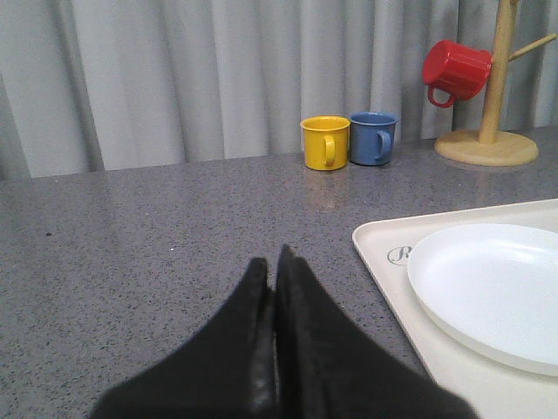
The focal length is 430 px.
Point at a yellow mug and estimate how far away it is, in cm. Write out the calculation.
Pixel: (326, 131)
Endpoints: (304, 142), (348, 142)
Apparent size = 348 - 304 = 44 px
True size ≈ 6.6 cm
Distance = focal length × true size / apparent size = 430 × 6.6 / 44 = 64.5 cm
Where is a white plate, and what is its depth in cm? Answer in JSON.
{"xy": [483, 279], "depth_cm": 39.0}
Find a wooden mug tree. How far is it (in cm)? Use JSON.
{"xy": [489, 146], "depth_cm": 68.8}
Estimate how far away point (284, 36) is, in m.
0.686
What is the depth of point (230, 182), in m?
0.646
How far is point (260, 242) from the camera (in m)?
0.479
